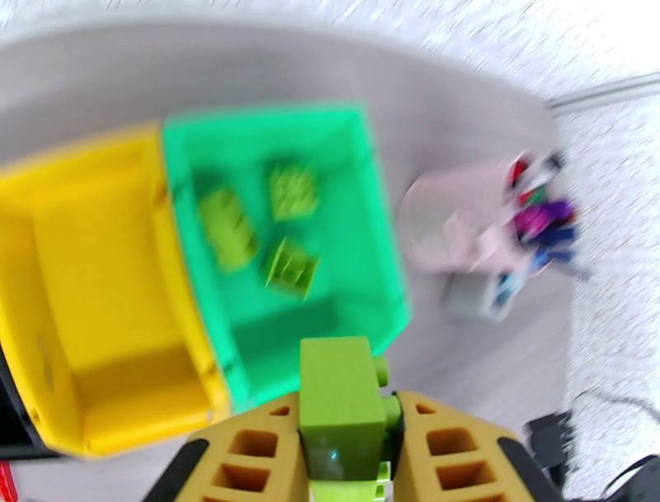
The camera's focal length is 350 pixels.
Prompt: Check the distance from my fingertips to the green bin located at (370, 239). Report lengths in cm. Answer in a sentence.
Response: Distance is 13.4 cm.

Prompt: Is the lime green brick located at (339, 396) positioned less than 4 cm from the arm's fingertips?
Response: yes

